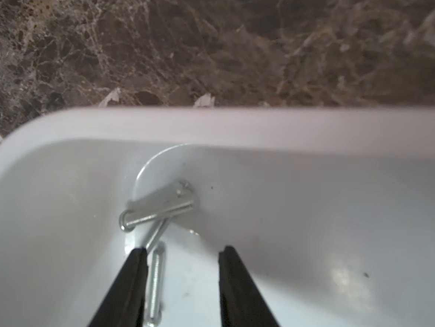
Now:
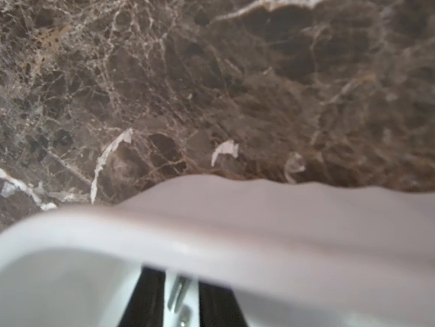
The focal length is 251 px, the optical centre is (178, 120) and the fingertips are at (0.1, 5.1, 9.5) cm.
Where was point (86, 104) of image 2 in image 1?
[76, 67]
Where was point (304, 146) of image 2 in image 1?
[271, 96]
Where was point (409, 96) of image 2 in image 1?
[359, 45]
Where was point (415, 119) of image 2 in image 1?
[364, 66]
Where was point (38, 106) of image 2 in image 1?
[31, 71]
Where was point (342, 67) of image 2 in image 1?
[304, 22]
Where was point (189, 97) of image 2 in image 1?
[171, 55]
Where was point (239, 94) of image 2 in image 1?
[215, 51]
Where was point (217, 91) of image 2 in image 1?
[196, 49]
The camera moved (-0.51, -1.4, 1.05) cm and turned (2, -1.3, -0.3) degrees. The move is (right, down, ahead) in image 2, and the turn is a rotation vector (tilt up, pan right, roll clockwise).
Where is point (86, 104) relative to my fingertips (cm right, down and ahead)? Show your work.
Same point in image 1: (76, 67)
Lens distortion: small, but non-square pixels can throw off triangulation
Estimated depth: about 12.0 cm
Right of the camera = (x - centre x) * depth / focal length = (86 - 178) * 12.0 / 251 = -4.4 cm
Down from the camera = (y - centre y) * depth / focal length = (104 - 120) * 12.0 / 251 = -0.8 cm
Offset = (right, down, depth) - fingertips = (-4.4, -0.8, 12.0) - (0.1, 5.1, 9.5) = (-4.5, -5.9, 2.5) cm
If I closed now, would that point be between the fingertips? no
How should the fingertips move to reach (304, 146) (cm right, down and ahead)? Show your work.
Same point in image 1: (271, 96)
Lens distortion: small, but non-square pixels can throw off triangulation
Estimated depth: about 8.8 cm
Right of the camera = (x - centre x) * depth / focal length = (304 - 178) * 8.8 / 251 = 4.4 cm
Down from the camera = (y - centre y) * depth / focal length = (146 - 120) * 8.8 / 251 = 0.9 cm
Offset = (right, down, depth) - fingertips = (4.4, 0.9, 8.8) - (0.1, 5.1, 9.5) = (4.3, -4.2, -0.7) cm
If I closed now, would that point be between the fingertips? no
